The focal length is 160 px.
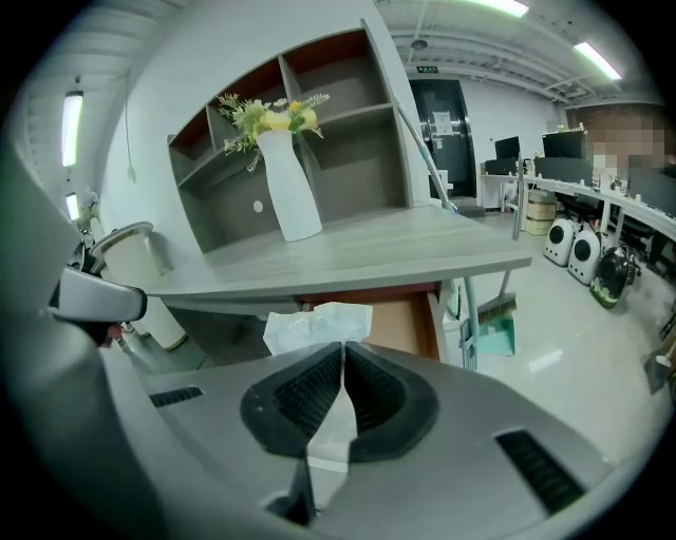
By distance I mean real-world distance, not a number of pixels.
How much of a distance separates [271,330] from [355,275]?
8.9 centimetres

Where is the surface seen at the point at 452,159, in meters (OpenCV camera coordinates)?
(2.187, -2.090, 2.399)

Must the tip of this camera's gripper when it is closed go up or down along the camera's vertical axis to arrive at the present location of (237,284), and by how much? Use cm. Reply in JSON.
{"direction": "up", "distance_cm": 2.7}

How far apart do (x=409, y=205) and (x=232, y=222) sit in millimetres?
743

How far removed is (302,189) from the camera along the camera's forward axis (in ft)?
1.02

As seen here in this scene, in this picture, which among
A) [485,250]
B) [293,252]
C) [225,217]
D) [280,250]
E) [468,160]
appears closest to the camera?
[485,250]

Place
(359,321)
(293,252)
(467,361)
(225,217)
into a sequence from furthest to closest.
(225,217), (467,361), (293,252), (359,321)

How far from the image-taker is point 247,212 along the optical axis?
0.62m

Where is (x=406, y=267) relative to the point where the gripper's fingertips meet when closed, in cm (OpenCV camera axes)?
(6.9, -5.2, 3.8)

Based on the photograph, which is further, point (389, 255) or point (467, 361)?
point (467, 361)

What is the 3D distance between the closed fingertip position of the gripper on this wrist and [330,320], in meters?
0.02

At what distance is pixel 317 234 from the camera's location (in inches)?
13.67

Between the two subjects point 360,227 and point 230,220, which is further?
point 230,220

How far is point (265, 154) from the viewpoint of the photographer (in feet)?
0.92

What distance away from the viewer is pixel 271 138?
253 mm

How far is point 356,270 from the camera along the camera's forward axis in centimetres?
16.2

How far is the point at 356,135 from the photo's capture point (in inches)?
16.66

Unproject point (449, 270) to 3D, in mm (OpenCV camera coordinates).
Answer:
(96, 4, 125)

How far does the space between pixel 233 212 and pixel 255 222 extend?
0.13m

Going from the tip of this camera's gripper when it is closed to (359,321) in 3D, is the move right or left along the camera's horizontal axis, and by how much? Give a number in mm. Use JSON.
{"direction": "right", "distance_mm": 21}

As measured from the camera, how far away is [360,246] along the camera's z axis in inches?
8.67

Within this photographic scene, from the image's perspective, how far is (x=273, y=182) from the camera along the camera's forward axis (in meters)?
0.30

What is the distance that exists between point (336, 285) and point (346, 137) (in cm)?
51.5

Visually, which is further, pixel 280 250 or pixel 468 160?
pixel 468 160

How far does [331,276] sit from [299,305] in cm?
11.0

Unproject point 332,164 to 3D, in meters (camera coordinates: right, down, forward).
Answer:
(-0.029, -0.344, 0.482)

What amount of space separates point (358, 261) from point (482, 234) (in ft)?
0.55
